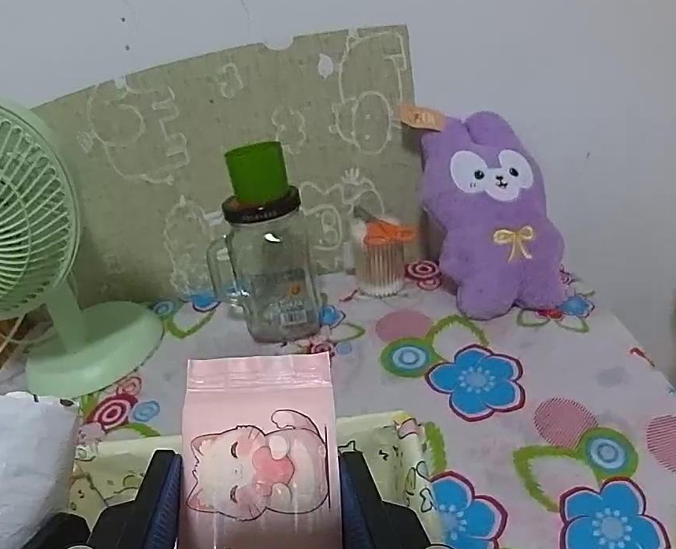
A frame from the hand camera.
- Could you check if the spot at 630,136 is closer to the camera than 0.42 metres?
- no
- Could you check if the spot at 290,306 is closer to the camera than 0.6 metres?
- yes
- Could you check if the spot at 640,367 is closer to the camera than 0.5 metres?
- yes
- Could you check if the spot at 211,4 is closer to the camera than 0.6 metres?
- yes
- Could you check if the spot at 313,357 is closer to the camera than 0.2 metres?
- yes
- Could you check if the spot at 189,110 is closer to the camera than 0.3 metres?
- no
